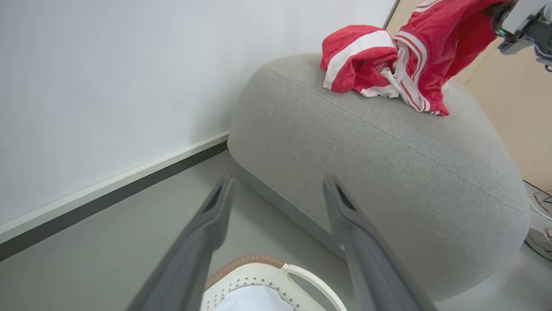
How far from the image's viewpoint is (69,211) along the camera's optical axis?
378mm

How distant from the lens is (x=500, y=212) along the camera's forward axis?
296 millimetres

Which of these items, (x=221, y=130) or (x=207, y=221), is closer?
(x=207, y=221)

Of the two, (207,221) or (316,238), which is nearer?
(207,221)

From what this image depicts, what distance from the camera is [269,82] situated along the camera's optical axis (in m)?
0.426

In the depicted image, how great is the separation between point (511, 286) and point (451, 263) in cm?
56.9

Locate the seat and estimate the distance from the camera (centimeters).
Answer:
[381,155], 34.4 centimeters

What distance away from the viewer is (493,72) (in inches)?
47.22

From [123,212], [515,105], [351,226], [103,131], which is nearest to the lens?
[351,226]

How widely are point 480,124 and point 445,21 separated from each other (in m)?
0.259

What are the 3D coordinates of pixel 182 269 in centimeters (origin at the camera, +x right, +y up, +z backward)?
(-2.7, -3.2, -5.9)

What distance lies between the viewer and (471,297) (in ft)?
1.763

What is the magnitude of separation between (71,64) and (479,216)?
60.8cm

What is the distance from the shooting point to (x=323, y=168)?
39.0 centimetres

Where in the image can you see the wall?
(121,61)

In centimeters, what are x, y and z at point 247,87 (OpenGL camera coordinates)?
(-5.8, 14.0, -45.7)

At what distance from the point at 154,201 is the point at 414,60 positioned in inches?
22.97

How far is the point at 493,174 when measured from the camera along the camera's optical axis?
0.319 metres

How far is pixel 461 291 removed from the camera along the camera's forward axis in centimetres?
34.6
